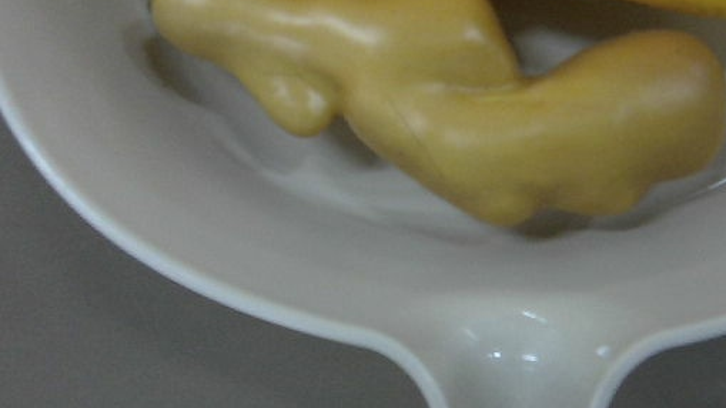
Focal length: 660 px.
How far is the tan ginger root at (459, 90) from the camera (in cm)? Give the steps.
Physical span: about 13.6 cm
Opposite edges: (153, 2), (708, 163)
Apparent span = sqrt((708 - 153)^2 + (163 - 2)^2) = 578 px
Distance = focal length * physical span / apparent span = 660 * 13.6 / 578 = 15.5 cm
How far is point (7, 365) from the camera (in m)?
0.187
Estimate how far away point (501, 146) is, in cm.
14.8
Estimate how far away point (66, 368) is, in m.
0.188
